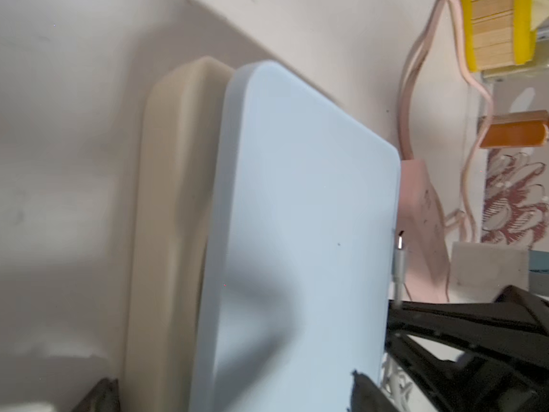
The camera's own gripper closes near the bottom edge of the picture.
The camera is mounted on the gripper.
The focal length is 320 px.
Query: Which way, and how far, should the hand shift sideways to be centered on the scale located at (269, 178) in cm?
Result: Best guess: 1.2 cm to the right.
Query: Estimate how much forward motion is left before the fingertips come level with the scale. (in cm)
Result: Estimated 2.4 cm.
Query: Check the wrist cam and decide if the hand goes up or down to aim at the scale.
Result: Head up to aim at the scale.
